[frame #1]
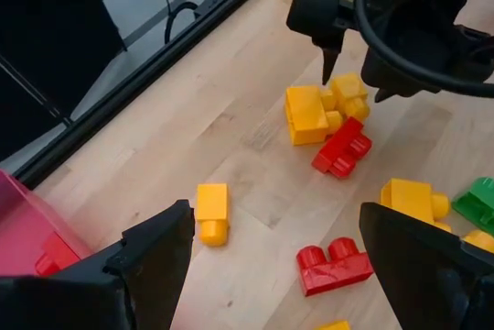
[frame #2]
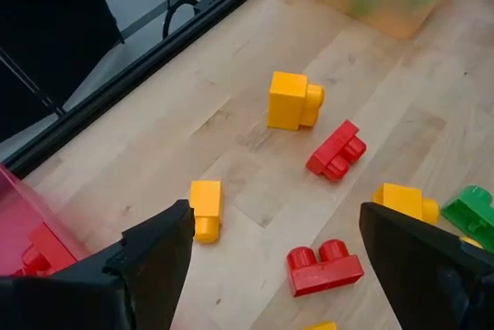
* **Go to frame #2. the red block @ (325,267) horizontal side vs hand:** right
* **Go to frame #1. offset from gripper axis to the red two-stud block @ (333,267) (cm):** right 6.6; down 11.9
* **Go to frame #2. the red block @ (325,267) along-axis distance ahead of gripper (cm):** 12.5
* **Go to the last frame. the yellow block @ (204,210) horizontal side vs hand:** left
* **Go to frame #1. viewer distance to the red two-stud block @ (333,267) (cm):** 26.5
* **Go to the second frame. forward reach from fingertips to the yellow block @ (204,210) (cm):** 16.3
